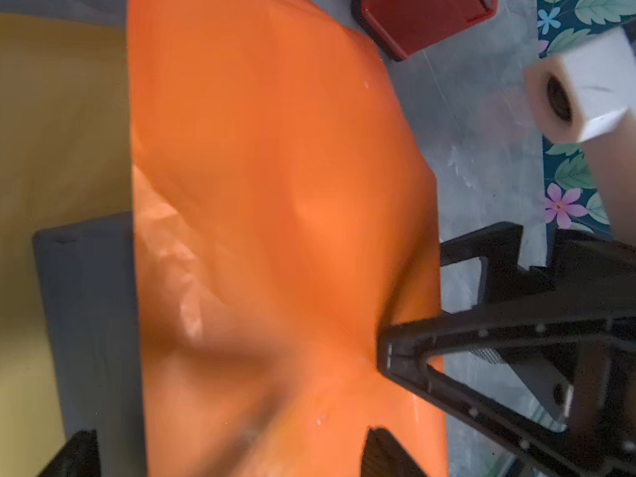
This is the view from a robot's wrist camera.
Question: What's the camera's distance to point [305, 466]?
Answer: I'd say 12.2 centimetres.

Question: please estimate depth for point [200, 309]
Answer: Depth: 9.0 centimetres.

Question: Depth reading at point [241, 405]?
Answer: Around 10.1 centimetres.

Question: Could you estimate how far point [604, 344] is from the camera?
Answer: 14.4 centimetres.

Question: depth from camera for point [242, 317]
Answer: Depth: 9.8 centimetres.

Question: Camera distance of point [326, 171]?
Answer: That's 12.6 centimetres.

